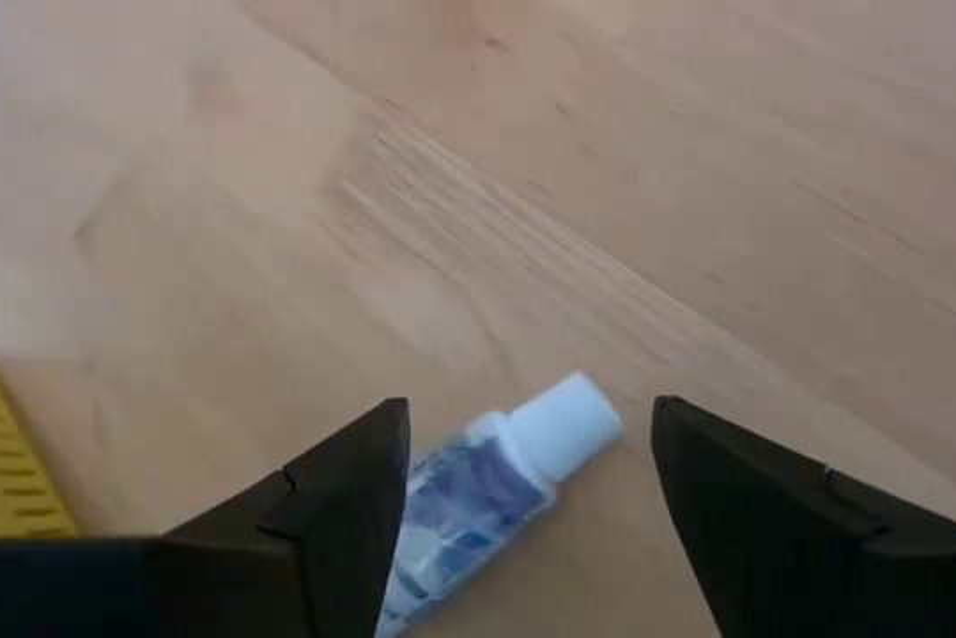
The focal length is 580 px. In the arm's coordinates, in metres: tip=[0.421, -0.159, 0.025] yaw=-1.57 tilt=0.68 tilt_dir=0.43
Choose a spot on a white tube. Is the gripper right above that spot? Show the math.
White tube: at (498, 488)
Going straight down, the gripper lands at: (535, 422)
Gap right in the image ~ -0.007 m
Gap up in the image ~ -0.012 m
Image right, in the arm's axes = (cos(yaw), sin(yaw)) = (cos(-1.57), sin(-1.57)) = (0.001, -1.000)
Image up, in the arm's axes = (-sin(yaw), cos(yaw)) = (1.000, 0.001)
Move = gap right * image right + gap up * image up = -0.007 * (0.001, -1.000) + (-0.012) * (1.000, 0.001) = (-0.012, 0.007) m
Goal = tip + move = (0.421, -0.159) + (-0.012, 0.007) = (0.409, -0.152) m
Length of the move = sqrt((-0.012)**2 + 0.007**2) = 0.014 m
Lined up (within 0.02 m)? 0.014 < 0.02, so yes
